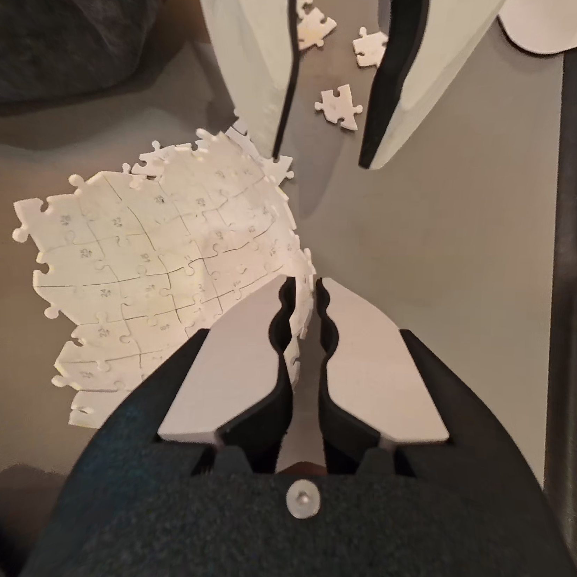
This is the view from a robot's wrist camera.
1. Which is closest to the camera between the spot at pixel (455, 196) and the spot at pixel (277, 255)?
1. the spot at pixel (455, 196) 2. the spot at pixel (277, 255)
2. the spot at pixel (277, 255)
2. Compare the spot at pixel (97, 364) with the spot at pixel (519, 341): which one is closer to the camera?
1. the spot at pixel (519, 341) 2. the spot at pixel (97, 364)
2. the spot at pixel (97, 364)
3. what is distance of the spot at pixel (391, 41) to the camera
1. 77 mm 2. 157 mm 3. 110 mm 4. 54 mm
1. 77 mm
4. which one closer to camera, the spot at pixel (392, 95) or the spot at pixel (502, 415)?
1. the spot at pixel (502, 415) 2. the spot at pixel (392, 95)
2. the spot at pixel (392, 95)
